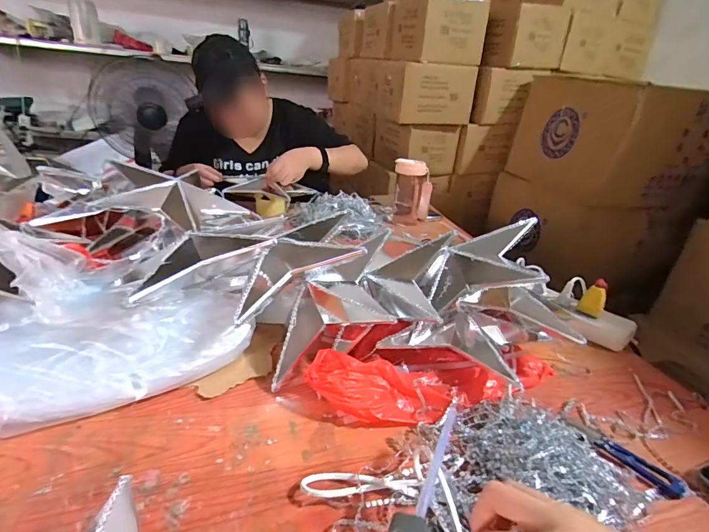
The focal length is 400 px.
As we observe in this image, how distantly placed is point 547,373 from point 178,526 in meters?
0.48

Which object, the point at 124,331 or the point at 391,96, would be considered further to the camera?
the point at 391,96

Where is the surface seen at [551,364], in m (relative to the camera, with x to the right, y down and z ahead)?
(0.291, 0.145, 0.589)

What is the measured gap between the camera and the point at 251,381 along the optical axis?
1.614ft

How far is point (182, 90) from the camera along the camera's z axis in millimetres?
1724

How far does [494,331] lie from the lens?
2.076 feet

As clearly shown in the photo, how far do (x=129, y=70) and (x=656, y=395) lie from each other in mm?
2023

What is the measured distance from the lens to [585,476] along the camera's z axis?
14.08 inches

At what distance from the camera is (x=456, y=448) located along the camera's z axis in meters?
0.41

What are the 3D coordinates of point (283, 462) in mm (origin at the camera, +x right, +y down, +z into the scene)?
(-69, 192, 390)

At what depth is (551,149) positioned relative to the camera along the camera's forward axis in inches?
81.77

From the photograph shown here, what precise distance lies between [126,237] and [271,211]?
1.571 ft

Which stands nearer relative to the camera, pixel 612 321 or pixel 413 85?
pixel 612 321

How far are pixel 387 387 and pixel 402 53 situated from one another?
78.55 inches

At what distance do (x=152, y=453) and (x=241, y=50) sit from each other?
1108 millimetres

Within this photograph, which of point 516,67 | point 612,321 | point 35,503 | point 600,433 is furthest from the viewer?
point 516,67

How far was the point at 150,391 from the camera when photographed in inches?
17.17

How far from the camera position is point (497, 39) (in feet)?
6.90

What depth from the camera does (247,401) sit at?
0.46 metres

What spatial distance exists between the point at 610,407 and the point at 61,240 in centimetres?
86.1

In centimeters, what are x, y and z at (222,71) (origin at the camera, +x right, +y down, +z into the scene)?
(-38.1, -56.1, 115.3)

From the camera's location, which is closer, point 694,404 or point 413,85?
point 694,404

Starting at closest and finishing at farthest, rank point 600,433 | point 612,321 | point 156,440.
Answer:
point 156,440 < point 600,433 < point 612,321
